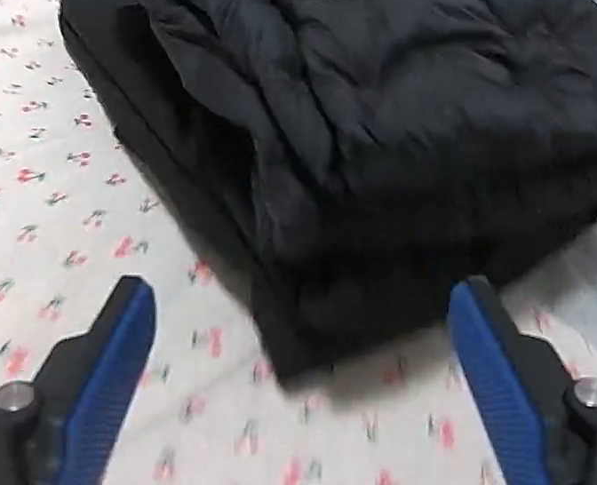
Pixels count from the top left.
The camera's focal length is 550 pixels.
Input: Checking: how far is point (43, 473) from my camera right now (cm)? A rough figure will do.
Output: Around 7 cm.
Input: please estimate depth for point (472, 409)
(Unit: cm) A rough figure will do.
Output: Close to 26 cm.
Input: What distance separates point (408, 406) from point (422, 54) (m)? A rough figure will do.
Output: Straight line: 0.16 m.
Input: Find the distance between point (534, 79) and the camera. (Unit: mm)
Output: Depth: 233 mm.
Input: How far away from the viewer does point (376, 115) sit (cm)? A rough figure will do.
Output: It's 17 cm away.
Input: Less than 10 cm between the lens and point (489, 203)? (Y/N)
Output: N.
